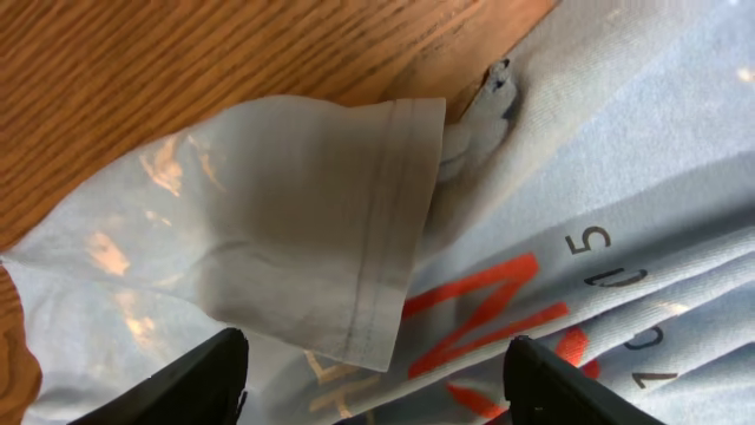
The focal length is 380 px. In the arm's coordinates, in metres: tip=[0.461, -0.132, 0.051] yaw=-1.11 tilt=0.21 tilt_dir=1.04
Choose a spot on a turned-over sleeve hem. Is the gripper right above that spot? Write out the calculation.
Turned-over sleeve hem: pixel (372, 235)
Where the gripper would land: (390, 283)
Gap right in the picture ≈ -0.006 m
Gap up in the picture ≈ 0.017 m
Picture right, in the arm's axes = (cos(yaw), sin(yaw)) = (cos(-1.11), sin(-1.11)) = (0.445, -0.896)
Picture up, in the arm's axes = (-sin(yaw), cos(yaw)) = (0.896, 0.445)
Move = gap right * picture right + gap up * picture up = -0.006 * (0.445, -0.896) + 0.017 * (0.896, 0.445) = (0.013, 0.013) m
New position = tip + move = (0.461, -0.132) + (0.013, 0.013) = (0.474, -0.119) m
Distance to move = sqrt(0.013^2 + 0.013^2) = 0.018 m
Lined up (within 0.02 m)? 0.018 < 0.02, so yes
